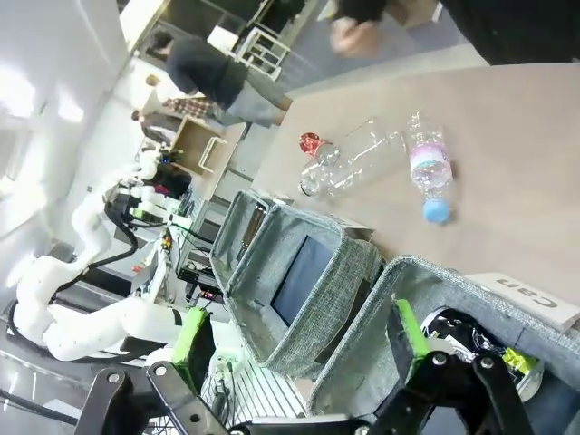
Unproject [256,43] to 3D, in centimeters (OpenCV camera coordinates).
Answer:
(-61.9, -322.0, 522.0)

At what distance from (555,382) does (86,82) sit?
489.1cm

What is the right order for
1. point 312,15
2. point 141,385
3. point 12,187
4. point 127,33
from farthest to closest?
point 312,15
point 127,33
point 12,187
point 141,385

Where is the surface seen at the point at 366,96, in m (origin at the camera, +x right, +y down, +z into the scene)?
(0.165, -0.279, 0.669)

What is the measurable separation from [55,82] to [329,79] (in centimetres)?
318.9

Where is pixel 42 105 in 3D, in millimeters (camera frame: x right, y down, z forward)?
(-2758, -1315, 2731)

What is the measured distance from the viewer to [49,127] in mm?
3069

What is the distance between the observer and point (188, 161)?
7.875ft

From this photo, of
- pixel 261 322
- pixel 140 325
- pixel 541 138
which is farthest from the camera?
pixel 140 325

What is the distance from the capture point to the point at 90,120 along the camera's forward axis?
13.291 ft

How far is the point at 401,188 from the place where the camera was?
1.591ft

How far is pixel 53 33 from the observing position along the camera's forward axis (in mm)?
2323

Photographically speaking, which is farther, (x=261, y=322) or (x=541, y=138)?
(x=261, y=322)

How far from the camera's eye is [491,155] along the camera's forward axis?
0.358 metres

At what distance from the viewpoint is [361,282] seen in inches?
16.61

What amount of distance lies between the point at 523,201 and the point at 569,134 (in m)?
0.101

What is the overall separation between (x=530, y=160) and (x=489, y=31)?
23.1 centimetres

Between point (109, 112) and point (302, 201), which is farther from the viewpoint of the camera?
point (109, 112)

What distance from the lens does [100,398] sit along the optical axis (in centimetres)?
7.6

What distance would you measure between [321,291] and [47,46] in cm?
371.3

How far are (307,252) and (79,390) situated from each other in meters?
3.884

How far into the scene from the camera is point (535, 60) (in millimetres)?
336

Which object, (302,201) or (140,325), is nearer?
(302,201)
